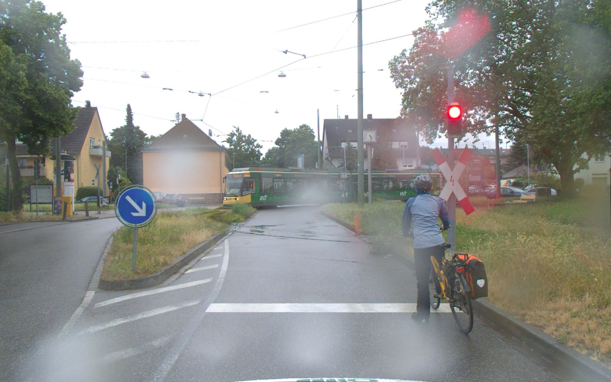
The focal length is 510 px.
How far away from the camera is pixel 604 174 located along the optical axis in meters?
74.2

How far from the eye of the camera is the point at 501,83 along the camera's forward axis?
34059 millimetres

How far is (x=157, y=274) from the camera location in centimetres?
853

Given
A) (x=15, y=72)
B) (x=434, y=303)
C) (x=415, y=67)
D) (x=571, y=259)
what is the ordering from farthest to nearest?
(x=15, y=72) > (x=415, y=67) > (x=571, y=259) > (x=434, y=303)

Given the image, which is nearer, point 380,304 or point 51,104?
point 380,304

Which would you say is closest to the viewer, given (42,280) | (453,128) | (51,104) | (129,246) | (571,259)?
(571,259)

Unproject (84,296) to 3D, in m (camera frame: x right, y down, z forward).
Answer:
(-3.56, 1.63, 8.10)

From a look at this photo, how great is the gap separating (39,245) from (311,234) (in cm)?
1020

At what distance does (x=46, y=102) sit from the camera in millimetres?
28055

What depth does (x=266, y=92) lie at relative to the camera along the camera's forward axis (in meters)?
24.0

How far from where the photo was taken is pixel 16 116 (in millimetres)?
26029

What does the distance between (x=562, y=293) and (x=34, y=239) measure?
303 inches

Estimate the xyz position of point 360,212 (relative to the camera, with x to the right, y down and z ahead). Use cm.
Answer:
(207, 96, 2120)

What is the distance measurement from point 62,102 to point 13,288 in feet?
72.3

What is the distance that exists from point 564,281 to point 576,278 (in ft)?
0.54

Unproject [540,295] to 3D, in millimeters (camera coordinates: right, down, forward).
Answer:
(2890, 1291, 6465)

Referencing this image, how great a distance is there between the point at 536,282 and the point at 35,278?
7.42 m

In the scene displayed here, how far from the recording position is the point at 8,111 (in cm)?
2516

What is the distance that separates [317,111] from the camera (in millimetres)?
69856

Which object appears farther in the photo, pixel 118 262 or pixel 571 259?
pixel 118 262

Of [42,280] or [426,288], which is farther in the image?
[42,280]

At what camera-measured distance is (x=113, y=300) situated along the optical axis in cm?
826

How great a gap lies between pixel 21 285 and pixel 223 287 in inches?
123
